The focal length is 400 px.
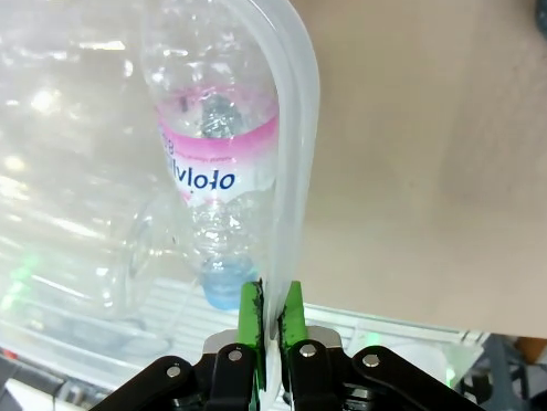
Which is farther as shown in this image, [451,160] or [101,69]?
[451,160]

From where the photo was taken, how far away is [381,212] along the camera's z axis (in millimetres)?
330

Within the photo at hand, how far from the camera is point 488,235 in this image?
0.325m

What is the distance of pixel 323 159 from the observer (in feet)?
1.021

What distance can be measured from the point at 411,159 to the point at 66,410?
39.21 inches

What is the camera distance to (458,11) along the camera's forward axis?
0.755ft

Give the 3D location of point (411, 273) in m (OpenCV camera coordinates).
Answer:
(0.131, 0.064, 0.362)

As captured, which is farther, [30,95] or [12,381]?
[12,381]

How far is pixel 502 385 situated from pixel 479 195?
5.300 ft

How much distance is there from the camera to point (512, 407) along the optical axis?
1344mm

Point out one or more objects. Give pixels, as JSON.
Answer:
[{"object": "pink-banded label", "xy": [203, 154]}]

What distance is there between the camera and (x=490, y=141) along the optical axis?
27.7 centimetres

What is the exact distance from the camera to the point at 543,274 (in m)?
0.338

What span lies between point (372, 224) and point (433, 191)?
6.0cm

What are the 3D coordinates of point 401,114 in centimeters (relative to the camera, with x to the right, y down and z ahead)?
(9.4, -6.7, 27.9)

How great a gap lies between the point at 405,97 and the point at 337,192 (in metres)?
0.096

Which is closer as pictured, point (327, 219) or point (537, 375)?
point (327, 219)

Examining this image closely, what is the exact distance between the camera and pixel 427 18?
237 mm
